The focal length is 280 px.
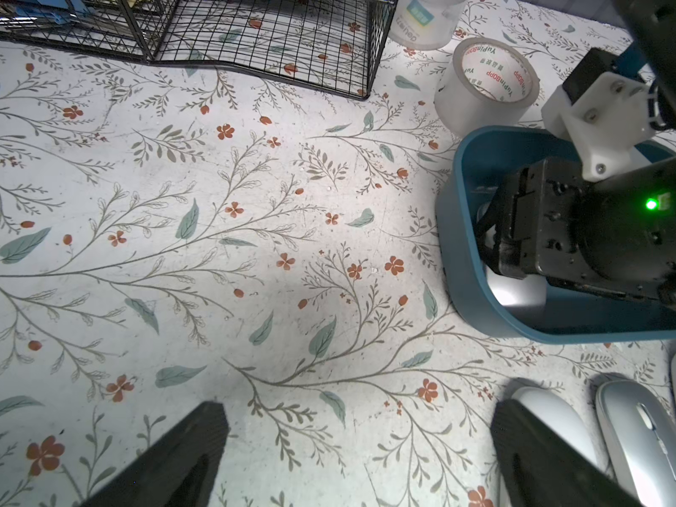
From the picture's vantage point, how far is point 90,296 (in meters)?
0.213

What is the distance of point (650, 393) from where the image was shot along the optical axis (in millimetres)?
214

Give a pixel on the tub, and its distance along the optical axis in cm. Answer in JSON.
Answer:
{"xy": [460, 246], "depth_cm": 20.4}

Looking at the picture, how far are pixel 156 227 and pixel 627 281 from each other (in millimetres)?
317

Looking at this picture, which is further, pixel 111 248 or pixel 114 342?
pixel 111 248

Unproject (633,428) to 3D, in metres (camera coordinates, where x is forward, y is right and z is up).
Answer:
(0.198, 0.220, -0.122)

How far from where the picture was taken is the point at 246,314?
22.0 cm

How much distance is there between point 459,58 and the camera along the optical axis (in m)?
0.282

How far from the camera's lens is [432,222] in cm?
26.5

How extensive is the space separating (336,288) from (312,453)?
0.108 metres

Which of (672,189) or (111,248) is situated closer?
(672,189)

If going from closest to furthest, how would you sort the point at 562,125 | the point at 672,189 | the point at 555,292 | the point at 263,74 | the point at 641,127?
the point at 672,189, the point at 641,127, the point at 562,125, the point at 555,292, the point at 263,74

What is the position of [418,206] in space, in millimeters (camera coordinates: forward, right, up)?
(269, 77, 42)

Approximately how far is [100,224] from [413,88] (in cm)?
32.7

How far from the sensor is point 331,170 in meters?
0.273

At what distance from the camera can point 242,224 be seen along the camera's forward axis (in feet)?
0.802

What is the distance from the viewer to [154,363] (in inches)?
7.98

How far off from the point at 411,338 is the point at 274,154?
19.7cm
